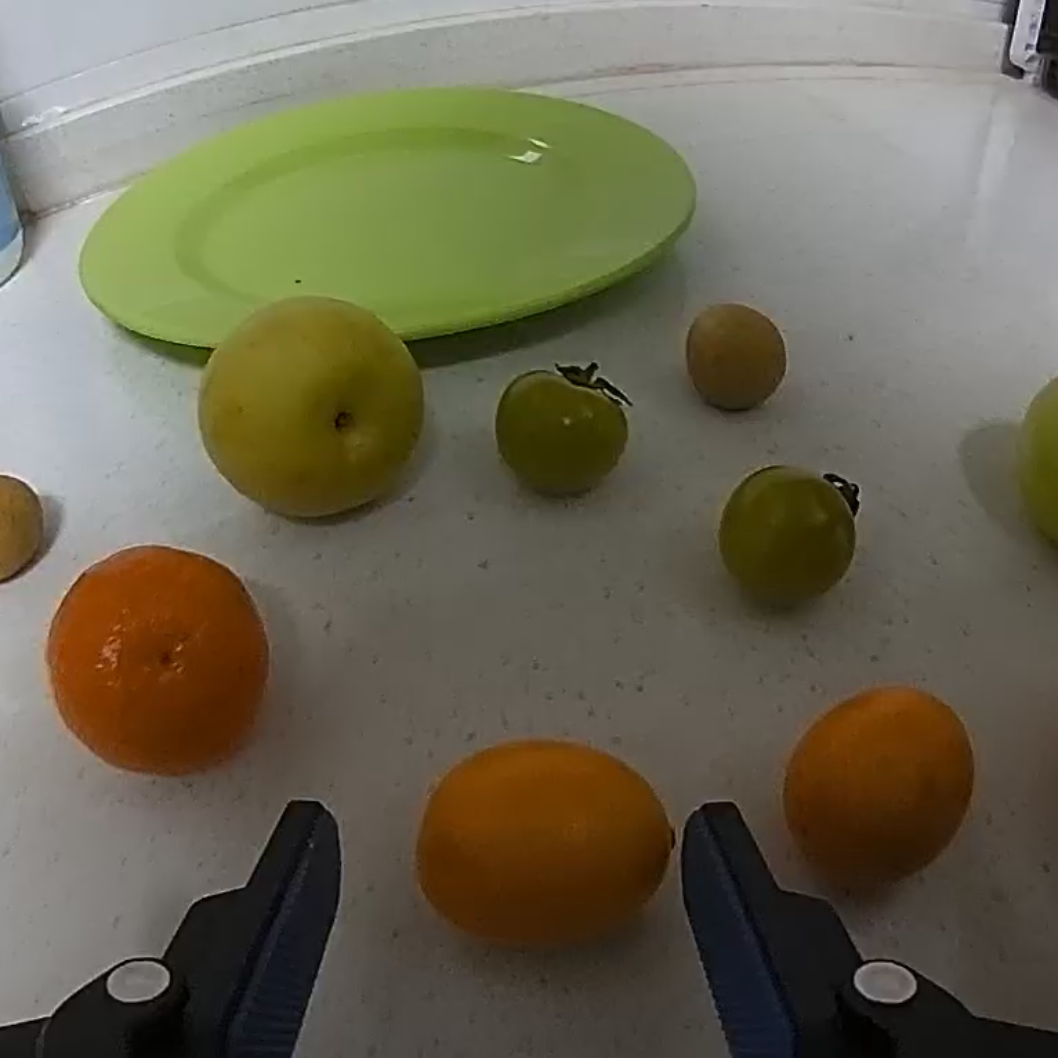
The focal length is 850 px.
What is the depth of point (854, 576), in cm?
18.0
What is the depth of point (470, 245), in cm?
26.8
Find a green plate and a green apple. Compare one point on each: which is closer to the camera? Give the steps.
Green plate: at (446, 212), depth ≈ 28.8 cm
Green apple: at (308, 399), depth ≈ 16.5 cm
Depths: 16.5 < 28.8
Closer to the camera: green apple
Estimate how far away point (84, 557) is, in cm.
19.0
